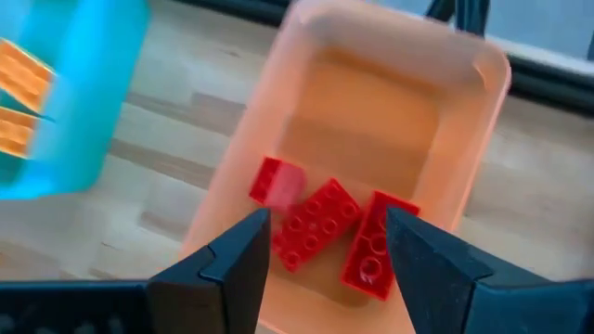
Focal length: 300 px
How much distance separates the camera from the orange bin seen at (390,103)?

23.1 cm.

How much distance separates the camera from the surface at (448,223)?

16.0 cm.

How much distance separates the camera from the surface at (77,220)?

23.7 cm.

